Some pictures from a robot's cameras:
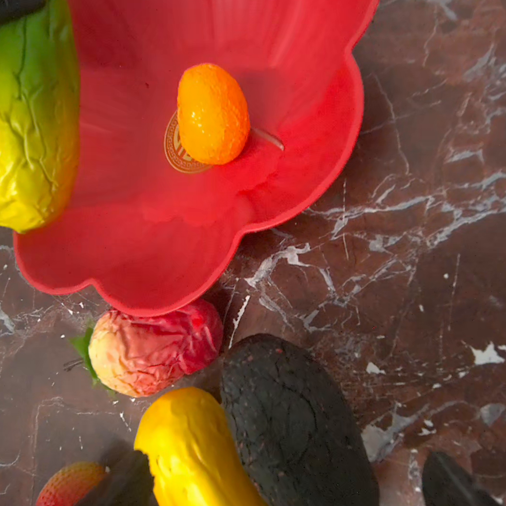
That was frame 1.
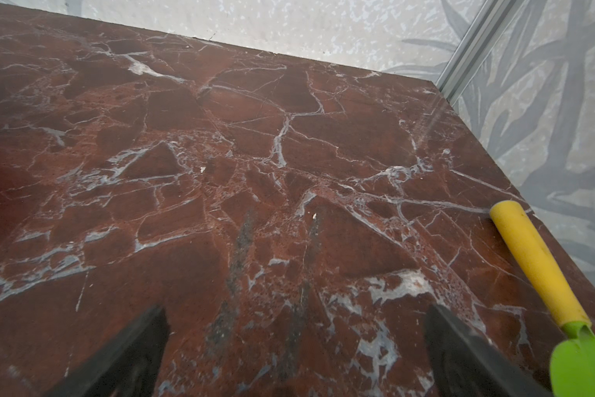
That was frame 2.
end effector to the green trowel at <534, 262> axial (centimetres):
8.6
